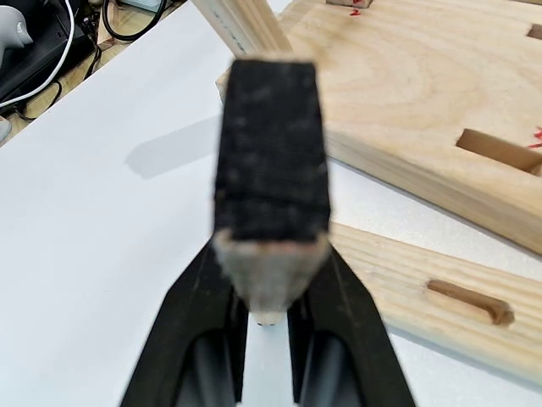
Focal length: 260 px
Q1. How far is the spot at (395, 142) away from the spot at (240, 359)?
[1] 24.1 centimetres
[2] 12.6 centimetres
A1. [2]

Q2. Could you check which is nearer to the camera, the spot at (240, 359) or the spot at (397, 133)?
[1] the spot at (397, 133)
[2] the spot at (240, 359)
A2. [2]

Q3. The spot at (395, 142): less than 8 centimetres from camera?
[1] No
[2] Yes
A3. [1]

Q4. Work out how far the spot at (409, 150) is from the camera's viewpoint.
[1] 13.3 centimetres
[2] 28.9 centimetres
A4. [1]

Q5. Estimate the distance from the camera to the spot at (407, 318).
[1] 11.6 centimetres
[2] 45.3 centimetres
[3] 22.9 centimetres
[4] 5.9 centimetres
A5. [1]

Q6. Which one is less deep in the scene, the spot at (121, 230) or the spot at (492, 54)?
[1] the spot at (121, 230)
[2] the spot at (492, 54)
A6. [2]

